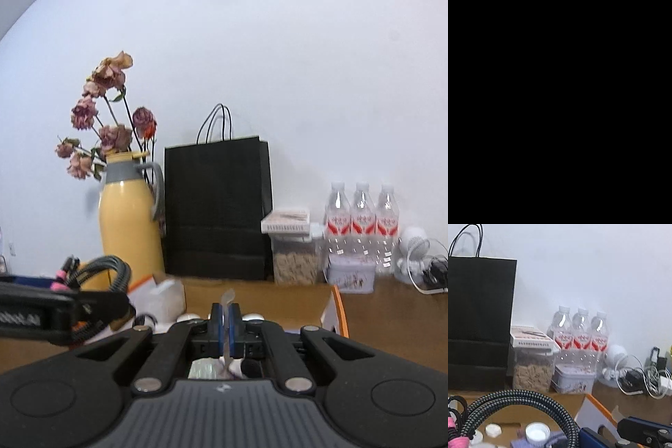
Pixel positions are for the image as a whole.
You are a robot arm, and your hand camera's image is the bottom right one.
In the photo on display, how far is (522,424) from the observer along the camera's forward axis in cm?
41.6

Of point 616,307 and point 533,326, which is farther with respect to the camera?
point 616,307

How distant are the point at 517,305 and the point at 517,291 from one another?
1.62 inches

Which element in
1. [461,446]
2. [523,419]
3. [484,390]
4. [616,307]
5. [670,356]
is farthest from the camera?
[670,356]

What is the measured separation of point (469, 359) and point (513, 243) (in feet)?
1.128

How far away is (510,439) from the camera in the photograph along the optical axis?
0.364 metres

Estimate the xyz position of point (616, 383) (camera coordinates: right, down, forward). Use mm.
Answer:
(190, 150, 737)

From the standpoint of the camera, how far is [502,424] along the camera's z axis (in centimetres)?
40.2

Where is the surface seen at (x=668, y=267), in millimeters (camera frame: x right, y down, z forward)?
(431, -275, 801)

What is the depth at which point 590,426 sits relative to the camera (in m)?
0.414

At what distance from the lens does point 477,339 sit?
518 millimetres

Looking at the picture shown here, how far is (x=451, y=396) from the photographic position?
34.7 cm

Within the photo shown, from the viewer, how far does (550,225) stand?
630 millimetres

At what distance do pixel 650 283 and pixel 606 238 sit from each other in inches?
9.03

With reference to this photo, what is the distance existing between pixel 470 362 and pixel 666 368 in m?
0.722

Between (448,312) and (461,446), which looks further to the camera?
(448,312)

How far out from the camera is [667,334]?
86.5 cm
